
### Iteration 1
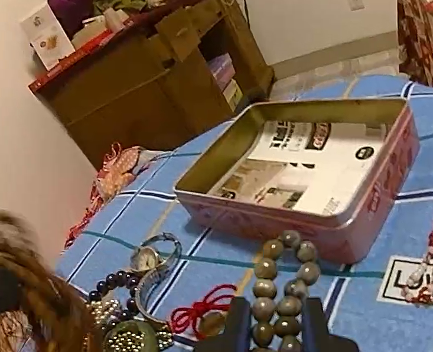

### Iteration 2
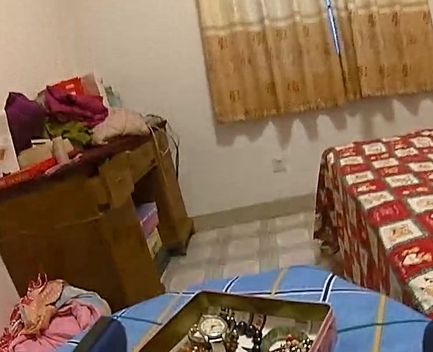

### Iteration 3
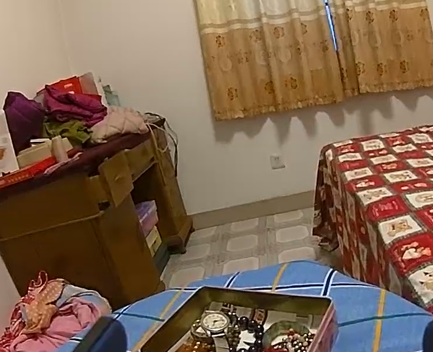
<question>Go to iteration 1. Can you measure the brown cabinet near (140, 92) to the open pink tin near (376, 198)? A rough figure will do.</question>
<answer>118 centimeters</answer>
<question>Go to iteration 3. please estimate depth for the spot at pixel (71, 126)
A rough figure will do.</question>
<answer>159 centimeters</answer>
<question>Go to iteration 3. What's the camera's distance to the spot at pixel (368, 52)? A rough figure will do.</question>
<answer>201 centimeters</answer>
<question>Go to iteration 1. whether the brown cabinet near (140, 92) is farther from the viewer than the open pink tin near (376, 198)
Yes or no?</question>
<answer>yes</answer>
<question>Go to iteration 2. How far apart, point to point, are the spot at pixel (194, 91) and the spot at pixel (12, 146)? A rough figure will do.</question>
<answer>126 centimeters</answer>
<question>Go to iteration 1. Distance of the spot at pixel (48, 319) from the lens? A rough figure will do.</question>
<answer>17 centimeters</answer>
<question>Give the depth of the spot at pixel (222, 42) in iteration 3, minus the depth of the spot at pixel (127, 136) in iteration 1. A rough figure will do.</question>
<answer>70 centimeters</answer>
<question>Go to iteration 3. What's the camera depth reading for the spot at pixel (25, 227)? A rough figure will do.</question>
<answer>133 centimeters</answer>
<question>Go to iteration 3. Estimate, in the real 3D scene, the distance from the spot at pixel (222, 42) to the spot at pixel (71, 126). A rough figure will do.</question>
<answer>107 centimeters</answer>
